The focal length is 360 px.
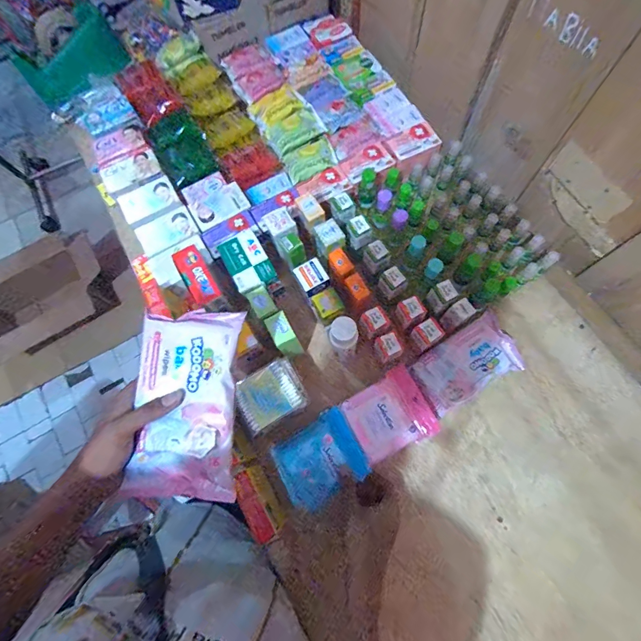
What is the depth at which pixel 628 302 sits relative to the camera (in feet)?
1.764

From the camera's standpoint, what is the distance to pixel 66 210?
1.684 metres

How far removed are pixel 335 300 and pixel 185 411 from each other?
0.256 m

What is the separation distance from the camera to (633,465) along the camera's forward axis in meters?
0.534

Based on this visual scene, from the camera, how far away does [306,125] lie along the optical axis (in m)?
0.684

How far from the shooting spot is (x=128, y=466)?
362mm

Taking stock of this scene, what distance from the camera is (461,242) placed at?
0.582m

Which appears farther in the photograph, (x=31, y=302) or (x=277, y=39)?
(x=31, y=302)

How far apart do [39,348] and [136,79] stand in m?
1.135

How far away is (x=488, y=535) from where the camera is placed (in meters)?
0.510

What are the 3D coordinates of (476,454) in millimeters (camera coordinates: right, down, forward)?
(237, 200, 542)

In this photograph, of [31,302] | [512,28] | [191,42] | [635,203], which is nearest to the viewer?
[635,203]

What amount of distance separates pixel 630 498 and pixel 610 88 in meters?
0.582

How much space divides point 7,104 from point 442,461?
265.1cm

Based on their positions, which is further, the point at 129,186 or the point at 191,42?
the point at 191,42

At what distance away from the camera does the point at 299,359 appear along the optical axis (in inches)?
24.17

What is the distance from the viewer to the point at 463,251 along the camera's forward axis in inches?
23.03

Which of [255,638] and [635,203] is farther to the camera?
[635,203]

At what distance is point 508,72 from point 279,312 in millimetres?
546

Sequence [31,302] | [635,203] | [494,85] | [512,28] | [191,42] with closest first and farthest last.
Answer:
[635,203], [512,28], [494,85], [191,42], [31,302]

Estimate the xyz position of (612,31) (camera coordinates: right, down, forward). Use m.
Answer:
(0.354, -0.350, 0.417)

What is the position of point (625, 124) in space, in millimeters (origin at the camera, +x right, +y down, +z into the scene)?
(395, -253, 447)

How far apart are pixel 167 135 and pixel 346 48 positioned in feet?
1.326
